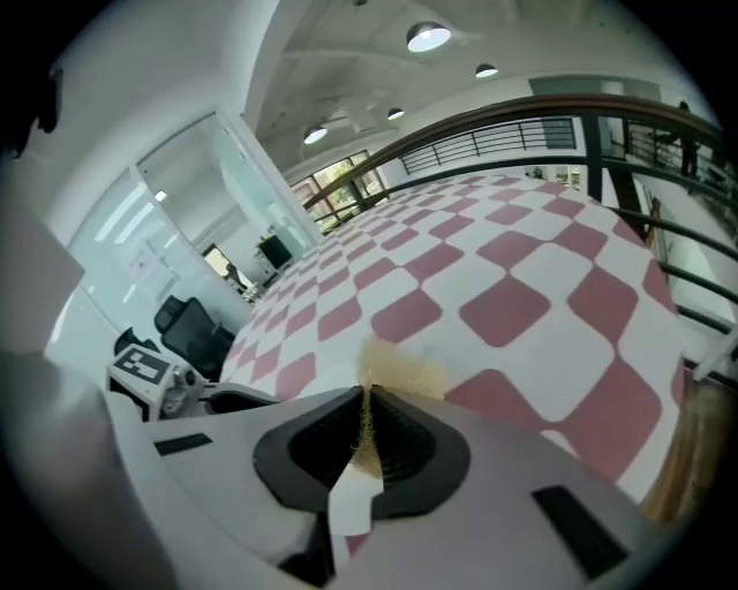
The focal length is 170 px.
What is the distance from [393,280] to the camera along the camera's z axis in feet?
0.886

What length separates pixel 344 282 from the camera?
34.8cm

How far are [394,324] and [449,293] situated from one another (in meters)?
0.076

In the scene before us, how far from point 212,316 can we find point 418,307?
1738 millimetres

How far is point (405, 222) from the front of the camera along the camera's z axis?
0.425 metres

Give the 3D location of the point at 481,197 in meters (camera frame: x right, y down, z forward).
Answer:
(0.267, -0.240, 0.335)

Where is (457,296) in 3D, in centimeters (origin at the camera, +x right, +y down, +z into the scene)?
(10.2, -0.2, 18.8)

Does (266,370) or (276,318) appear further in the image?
(276,318)

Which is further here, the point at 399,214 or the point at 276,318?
the point at 399,214

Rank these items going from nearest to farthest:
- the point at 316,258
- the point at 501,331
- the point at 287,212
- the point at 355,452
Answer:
the point at 355,452, the point at 501,331, the point at 316,258, the point at 287,212

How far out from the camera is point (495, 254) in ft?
0.660

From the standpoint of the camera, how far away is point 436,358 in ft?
0.497

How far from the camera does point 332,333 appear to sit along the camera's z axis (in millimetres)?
252

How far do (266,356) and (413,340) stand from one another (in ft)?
0.941

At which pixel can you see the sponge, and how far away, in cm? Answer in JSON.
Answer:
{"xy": [406, 371], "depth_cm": 11.6}

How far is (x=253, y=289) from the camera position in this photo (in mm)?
2924

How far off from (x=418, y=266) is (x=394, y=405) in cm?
22.1

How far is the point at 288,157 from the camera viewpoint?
3.031m
